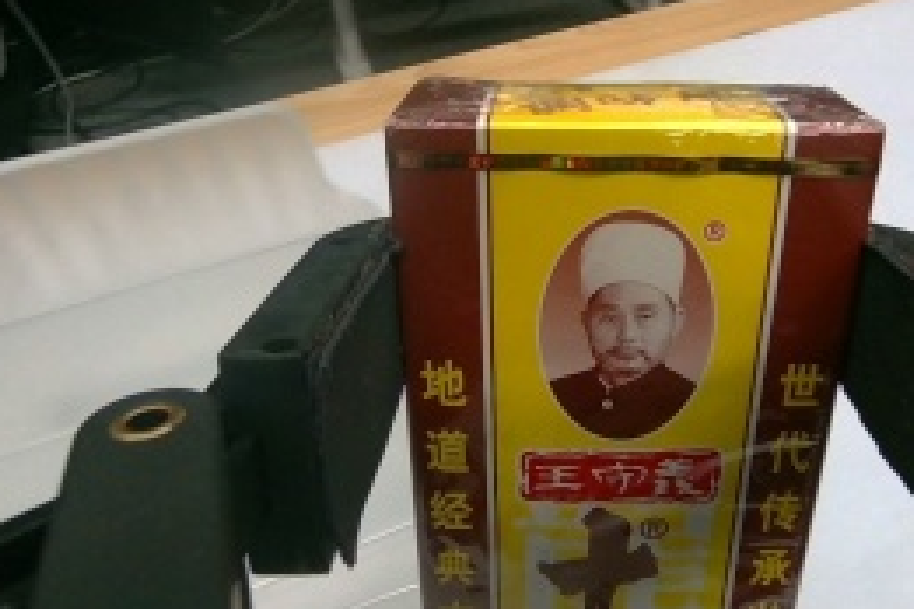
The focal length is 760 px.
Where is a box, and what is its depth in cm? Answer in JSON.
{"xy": [628, 222], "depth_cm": 8.6}
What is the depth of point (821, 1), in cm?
53.5
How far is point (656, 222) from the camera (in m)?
0.09
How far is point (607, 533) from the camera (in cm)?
10.2
